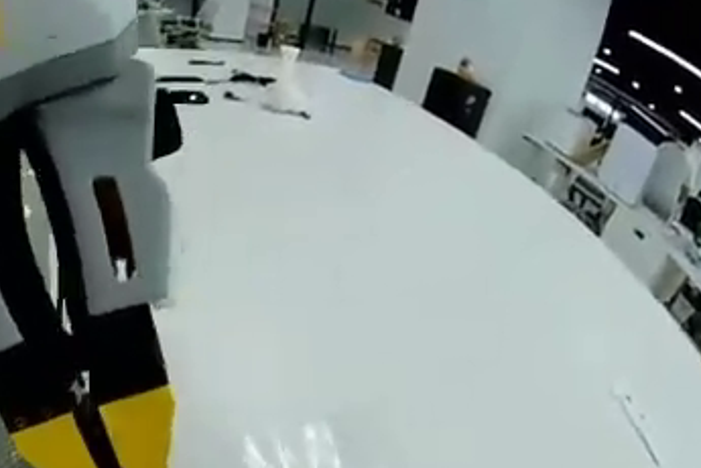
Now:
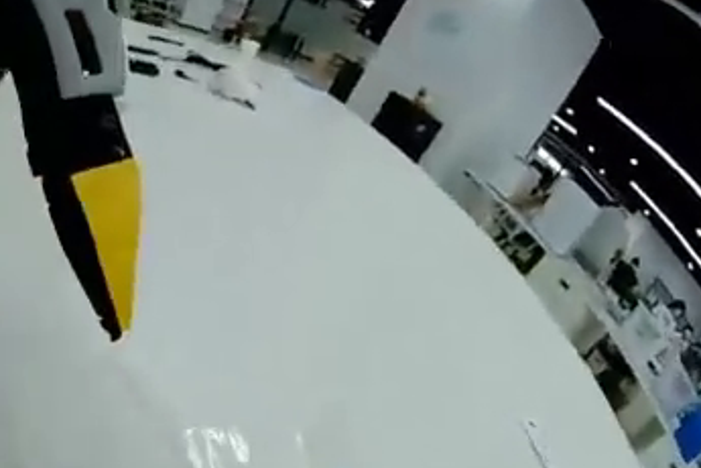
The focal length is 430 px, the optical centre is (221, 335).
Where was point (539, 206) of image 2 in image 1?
[600, 157]
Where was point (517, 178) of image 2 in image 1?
[574, 132]
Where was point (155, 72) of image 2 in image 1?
[205, 99]
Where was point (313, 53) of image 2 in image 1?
[349, 42]
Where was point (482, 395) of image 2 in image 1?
[575, 375]
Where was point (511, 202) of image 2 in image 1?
[573, 159]
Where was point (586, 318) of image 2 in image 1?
[665, 264]
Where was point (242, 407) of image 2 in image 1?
[348, 430]
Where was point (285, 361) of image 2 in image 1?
[383, 376]
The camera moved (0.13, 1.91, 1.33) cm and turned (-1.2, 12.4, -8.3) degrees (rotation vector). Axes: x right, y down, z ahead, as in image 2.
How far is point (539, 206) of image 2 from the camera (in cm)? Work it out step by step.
Same point in image 1: (600, 157)
Lens distortion: too large to triangulate
Depth by eye ≈ 194.6 cm
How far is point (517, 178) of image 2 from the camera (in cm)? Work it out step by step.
Same point in image 1: (574, 132)
Lens distortion: too large to triangulate
Depth by eye ≈ 201.6 cm
